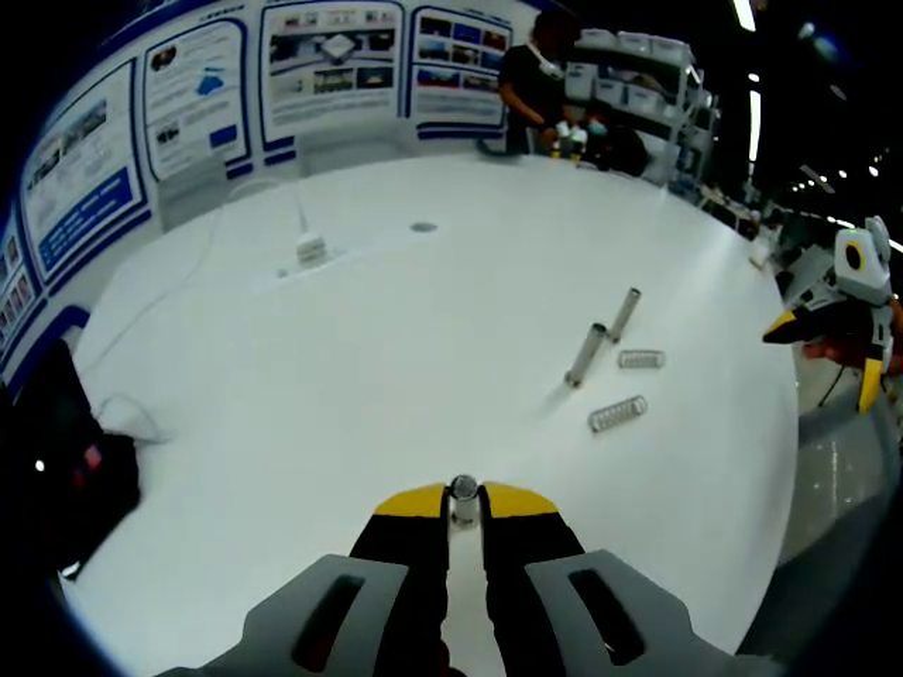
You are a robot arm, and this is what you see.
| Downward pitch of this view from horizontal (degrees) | 44 |
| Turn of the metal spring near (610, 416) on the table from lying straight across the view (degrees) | 14 |
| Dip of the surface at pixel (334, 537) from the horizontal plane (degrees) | 0 |
